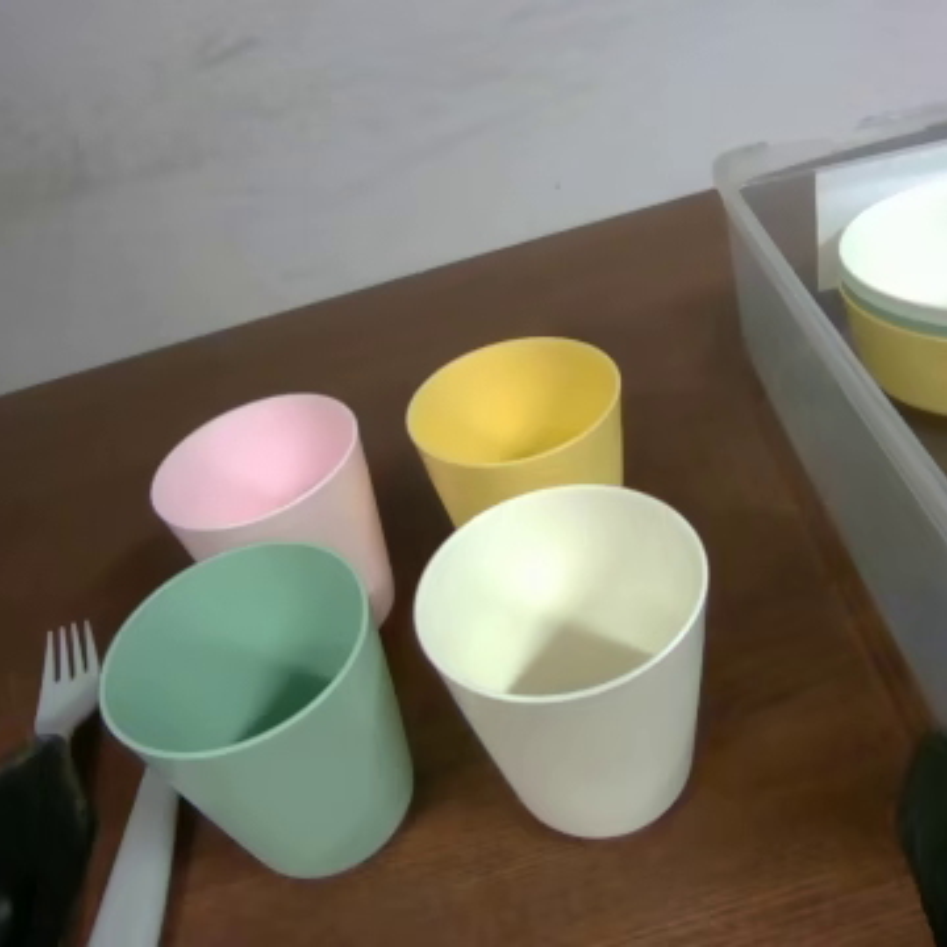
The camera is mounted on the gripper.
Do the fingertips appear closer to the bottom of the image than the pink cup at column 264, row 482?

Yes.

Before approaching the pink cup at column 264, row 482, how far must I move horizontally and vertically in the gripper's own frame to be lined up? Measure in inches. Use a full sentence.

To center the pink cup at column 264, row 482 on the tool axis, the gripper moves 3.8 in left and 3.2 in down.

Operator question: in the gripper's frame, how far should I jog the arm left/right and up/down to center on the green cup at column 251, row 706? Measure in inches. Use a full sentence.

In the gripper's own frame, pointing the fingers straight at the green cup at column 251, row 706 calls for a shift of 3.4 in left and 4.9 in down.

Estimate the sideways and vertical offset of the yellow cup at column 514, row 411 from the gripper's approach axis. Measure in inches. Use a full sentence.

To center the yellow cup at column 514, row 411 on the tool axis, the gripper moves 0.1 in right and 2.1 in down.

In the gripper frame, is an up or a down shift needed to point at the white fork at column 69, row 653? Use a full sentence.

For pointing at the white fork at column 69, row 653, the required vertical shift in the tool frame is down.

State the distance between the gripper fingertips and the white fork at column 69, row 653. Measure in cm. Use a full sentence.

The straight-line distance between the gripper tips and the white fork at column 69, row 653 is 33.8 cm.

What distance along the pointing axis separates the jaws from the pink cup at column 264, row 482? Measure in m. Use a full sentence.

Along where the gripper points, the separation between its tips and the pink cup at column 264, row 482 is 0.234 m.

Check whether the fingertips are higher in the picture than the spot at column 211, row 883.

Yes.

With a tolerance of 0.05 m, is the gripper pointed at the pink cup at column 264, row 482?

no

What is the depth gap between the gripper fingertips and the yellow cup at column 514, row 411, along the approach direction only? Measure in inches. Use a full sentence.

The axial distance from the jaws to the yellow cup at column 514, row 411 is 9.5 in.

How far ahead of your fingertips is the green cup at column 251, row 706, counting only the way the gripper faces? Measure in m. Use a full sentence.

The forward offset of the green cup at column 251, row 706 from the gripper's fingertips along the approach axis is 0.155 m.

